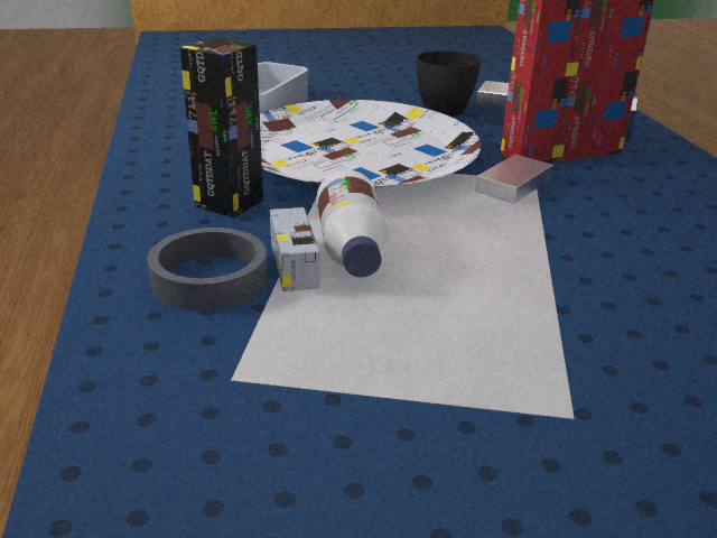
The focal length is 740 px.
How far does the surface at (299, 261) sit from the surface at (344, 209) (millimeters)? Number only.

60

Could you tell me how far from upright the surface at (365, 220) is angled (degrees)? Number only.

56

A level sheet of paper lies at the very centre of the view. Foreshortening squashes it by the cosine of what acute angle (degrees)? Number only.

60

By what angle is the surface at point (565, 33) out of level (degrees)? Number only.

90

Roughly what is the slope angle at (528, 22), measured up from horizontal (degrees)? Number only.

90

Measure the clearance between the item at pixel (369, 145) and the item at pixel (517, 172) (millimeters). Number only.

19

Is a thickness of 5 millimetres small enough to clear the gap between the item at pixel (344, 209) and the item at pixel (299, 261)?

Yes.

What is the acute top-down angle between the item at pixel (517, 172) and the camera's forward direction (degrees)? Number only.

38

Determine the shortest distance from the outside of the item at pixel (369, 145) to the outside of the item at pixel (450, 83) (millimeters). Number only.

30

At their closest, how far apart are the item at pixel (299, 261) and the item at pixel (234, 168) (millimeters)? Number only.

64

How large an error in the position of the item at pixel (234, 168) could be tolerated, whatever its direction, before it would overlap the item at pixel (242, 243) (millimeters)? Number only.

66

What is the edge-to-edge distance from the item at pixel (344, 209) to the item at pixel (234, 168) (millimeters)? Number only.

73

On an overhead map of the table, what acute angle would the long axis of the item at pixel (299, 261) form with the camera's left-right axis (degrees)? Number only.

78

